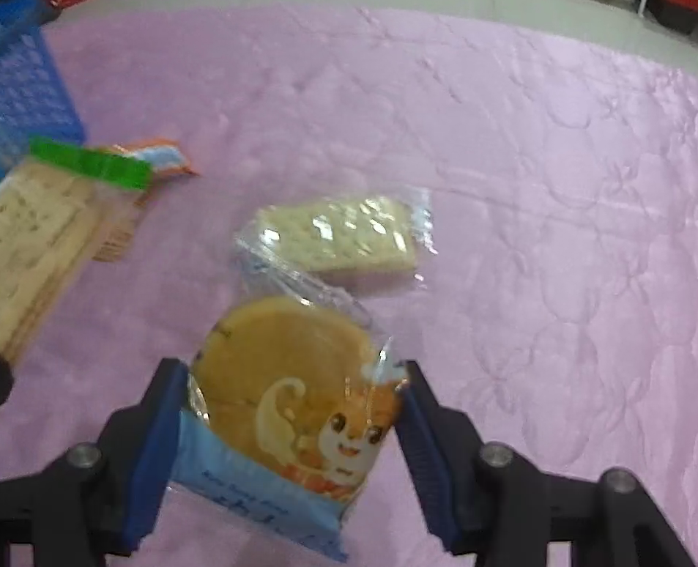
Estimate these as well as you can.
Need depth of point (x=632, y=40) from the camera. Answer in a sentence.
Looking through the camera, point (x=632, y=40) is about 98.6 cm away.
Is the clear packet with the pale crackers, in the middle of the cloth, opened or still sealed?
It looks still sealed, with the crackers inside.
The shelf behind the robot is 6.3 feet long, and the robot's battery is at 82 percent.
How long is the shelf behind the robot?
The shelf behind the robot is 6.3 feet long.
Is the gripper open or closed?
Partly open, around a packet
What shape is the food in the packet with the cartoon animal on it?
Round and flat
